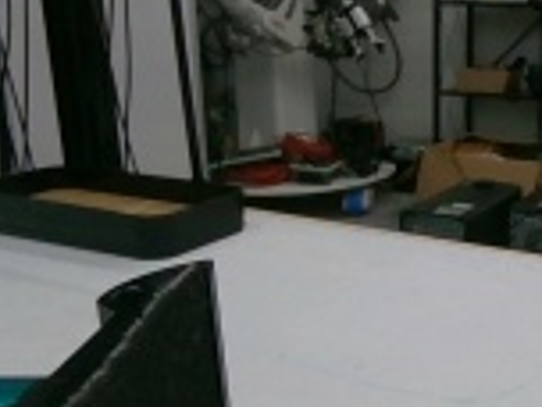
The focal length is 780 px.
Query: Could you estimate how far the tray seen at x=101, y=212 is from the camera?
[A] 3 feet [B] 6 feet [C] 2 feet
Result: [C] 2 feet
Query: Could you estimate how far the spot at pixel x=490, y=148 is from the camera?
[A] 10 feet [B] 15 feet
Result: [A] 10 feet
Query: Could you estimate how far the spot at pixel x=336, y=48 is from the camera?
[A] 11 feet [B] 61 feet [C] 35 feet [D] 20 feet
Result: [A] 11 feet
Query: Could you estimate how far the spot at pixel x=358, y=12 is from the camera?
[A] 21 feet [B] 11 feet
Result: [B] 11 feet
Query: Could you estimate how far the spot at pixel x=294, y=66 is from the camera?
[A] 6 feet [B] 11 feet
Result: [B] 11 feet
